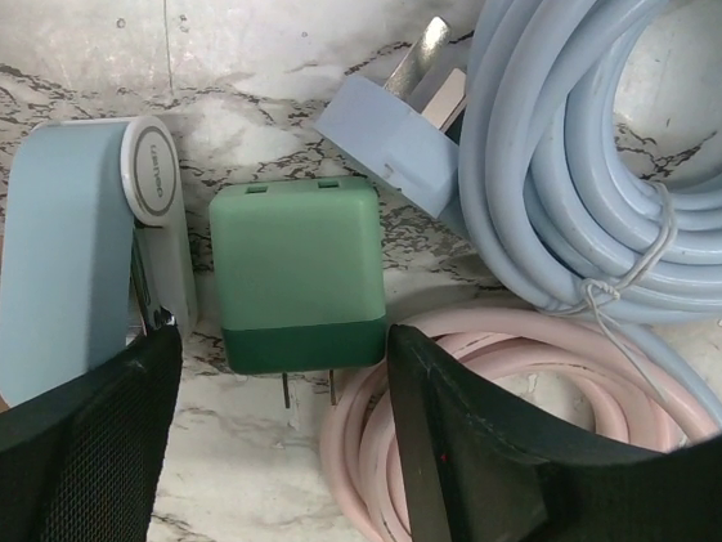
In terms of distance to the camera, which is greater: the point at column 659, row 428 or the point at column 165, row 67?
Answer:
point at column 659, row 428
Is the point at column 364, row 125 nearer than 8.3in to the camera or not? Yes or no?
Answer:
yes
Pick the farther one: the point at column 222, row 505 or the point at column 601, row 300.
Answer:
point at column 222, row 505
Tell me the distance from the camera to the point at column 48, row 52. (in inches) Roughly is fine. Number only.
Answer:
5
